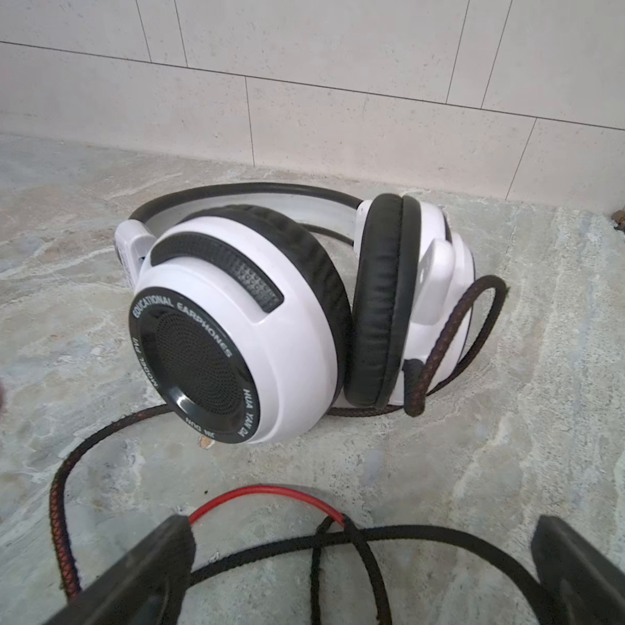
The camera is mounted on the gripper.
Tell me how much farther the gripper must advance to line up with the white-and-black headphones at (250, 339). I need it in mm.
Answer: ~45 millimetres.
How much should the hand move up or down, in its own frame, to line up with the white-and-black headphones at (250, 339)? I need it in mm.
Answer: Up 33 millimetres.
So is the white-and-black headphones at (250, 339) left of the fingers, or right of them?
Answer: Left.
